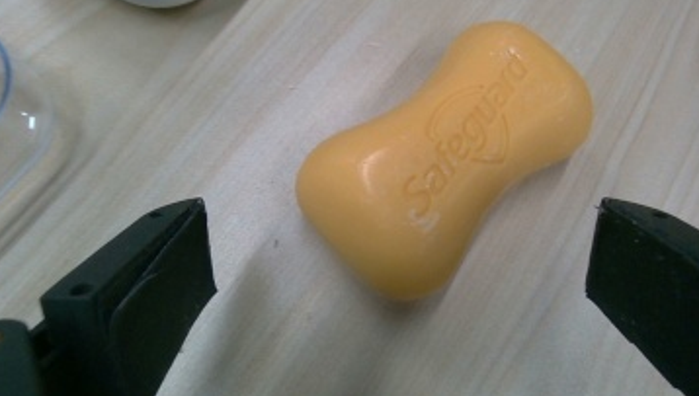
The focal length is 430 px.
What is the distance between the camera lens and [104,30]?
14.8 cm

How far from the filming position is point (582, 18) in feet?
0.55

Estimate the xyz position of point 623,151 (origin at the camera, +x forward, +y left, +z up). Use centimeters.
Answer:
(15.3, -10.1, 1.7)

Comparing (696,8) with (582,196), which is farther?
(696,8)

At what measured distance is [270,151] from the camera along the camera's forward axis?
14.2 centimetres

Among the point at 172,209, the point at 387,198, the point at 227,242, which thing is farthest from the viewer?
the point at 227,242

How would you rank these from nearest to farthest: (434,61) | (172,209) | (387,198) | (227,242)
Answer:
(172,209) < (387,198) < (227,242) < (434,61)

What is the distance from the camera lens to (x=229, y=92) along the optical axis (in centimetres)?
14.6

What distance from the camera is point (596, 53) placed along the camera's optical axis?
0.16 metres

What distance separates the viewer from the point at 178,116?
0.466 feet

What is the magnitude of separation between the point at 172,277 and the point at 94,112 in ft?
0.31

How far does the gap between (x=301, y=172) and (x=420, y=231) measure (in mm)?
38

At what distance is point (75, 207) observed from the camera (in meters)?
0.13

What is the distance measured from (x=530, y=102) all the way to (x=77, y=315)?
0.391 feet

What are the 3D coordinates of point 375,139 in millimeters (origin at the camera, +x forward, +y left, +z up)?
(117, -7, 16)

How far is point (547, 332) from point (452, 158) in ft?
0.21

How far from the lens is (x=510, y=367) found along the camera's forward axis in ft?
0.42

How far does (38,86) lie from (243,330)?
10.6 centimetres

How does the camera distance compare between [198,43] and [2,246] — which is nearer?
[2,246]

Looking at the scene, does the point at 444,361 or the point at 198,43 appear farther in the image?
the point at 198,43

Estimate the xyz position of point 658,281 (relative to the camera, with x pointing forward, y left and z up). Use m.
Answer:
(0.072, -0.054, -0.015)

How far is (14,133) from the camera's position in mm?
136
